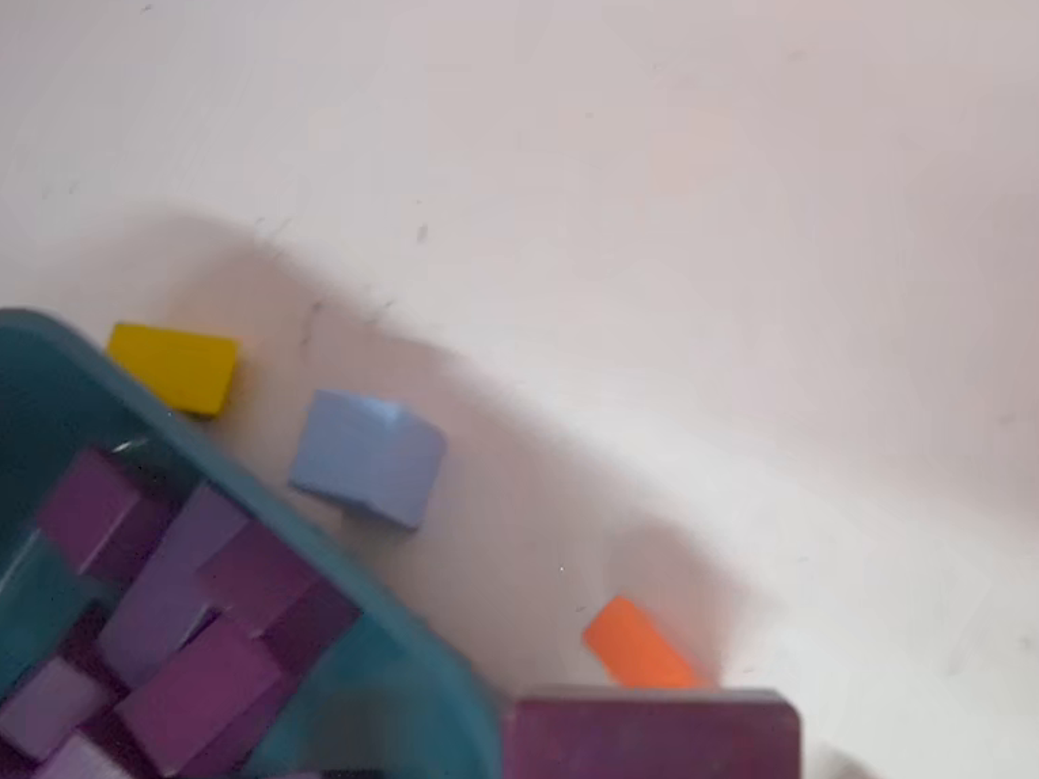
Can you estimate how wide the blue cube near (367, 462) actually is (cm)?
4.0 cm
